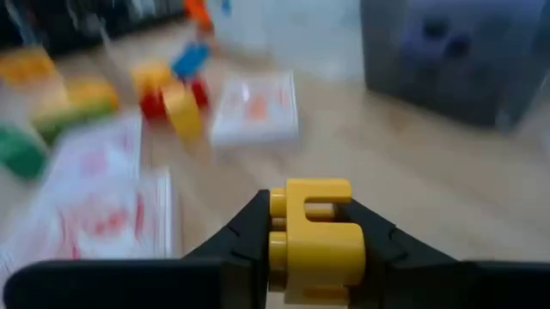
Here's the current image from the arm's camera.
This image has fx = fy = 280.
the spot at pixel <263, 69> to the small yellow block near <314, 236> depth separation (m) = 0.270
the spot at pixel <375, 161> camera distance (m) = 0.190
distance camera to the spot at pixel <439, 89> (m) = 0.199
